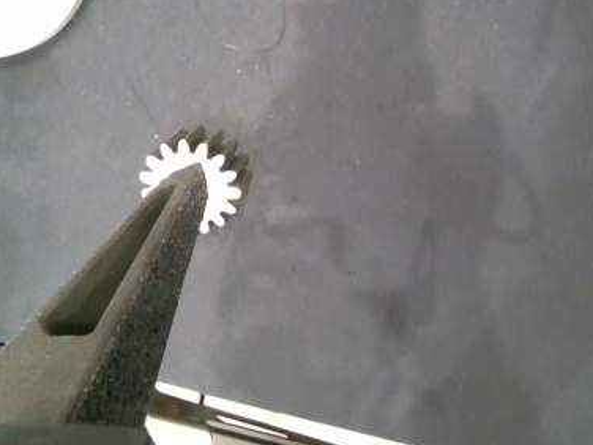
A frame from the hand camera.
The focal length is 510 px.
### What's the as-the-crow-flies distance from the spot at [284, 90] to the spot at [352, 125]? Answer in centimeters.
4.0

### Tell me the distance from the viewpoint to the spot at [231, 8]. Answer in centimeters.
25.5

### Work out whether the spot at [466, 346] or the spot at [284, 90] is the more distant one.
spot at [466, 346]

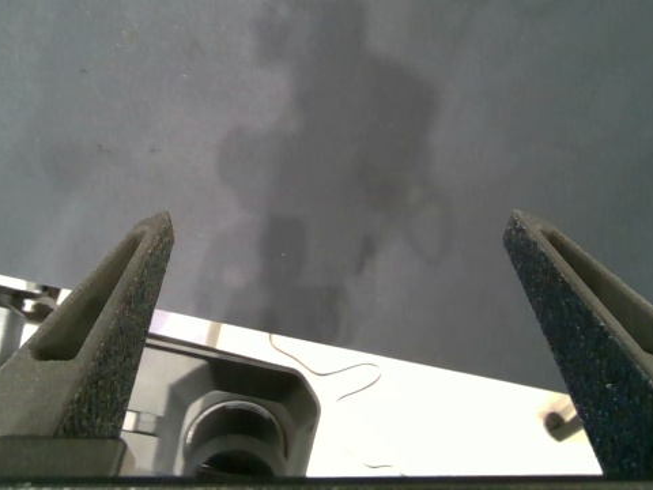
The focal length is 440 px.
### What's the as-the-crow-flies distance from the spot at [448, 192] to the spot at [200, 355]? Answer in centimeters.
26.4

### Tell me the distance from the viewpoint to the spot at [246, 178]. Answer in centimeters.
27.9

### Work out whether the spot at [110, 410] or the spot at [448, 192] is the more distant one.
spot at [448, 192]

